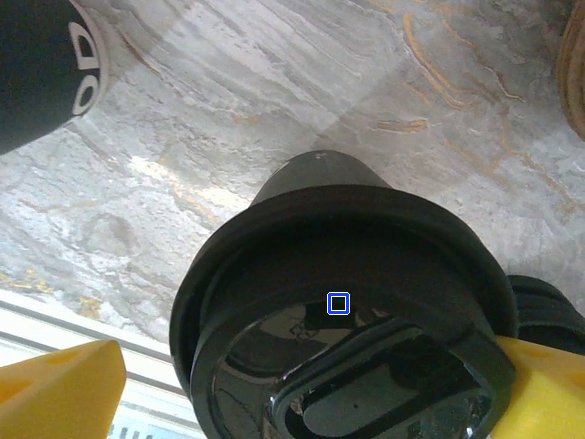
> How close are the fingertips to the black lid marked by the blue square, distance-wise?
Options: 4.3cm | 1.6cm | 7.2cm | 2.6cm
2.6cm
